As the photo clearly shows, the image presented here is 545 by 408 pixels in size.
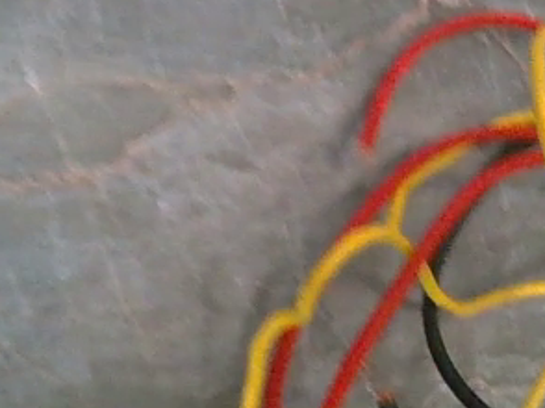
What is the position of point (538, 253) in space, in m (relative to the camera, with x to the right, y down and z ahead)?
(0.065, 0.012, 0.172)

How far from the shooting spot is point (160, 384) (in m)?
0.137

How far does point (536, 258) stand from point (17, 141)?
11.8cm

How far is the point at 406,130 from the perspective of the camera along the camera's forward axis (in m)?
0.162

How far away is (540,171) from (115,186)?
10.2 cm

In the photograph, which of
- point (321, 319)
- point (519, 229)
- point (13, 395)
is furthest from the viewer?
point (519, 229)

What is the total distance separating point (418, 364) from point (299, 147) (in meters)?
0.054

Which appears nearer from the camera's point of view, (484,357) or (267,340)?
(267,340)

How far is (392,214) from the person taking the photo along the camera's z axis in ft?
0.499

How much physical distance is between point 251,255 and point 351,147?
0.032 meters

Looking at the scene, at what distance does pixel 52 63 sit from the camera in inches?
5.36

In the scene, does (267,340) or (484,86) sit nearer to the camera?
(267,340)

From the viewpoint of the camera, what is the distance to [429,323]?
0.489ft

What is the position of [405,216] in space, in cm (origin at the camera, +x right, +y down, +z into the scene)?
(2.9, 0.3, 16.0)

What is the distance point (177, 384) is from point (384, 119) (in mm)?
71

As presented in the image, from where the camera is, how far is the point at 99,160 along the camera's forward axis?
0.137 meters

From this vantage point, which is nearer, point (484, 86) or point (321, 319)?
point (321, 319)

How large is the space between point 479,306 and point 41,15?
0.107 meters

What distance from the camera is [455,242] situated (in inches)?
6.45

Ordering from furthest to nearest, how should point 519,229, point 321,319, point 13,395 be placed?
point 519,229 > point 321,319 > point 13,395

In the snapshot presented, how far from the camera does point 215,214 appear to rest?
0.473ft

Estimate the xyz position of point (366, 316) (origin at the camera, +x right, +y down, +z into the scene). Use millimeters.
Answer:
(20, 24, 154)

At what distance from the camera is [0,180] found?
0.131 m
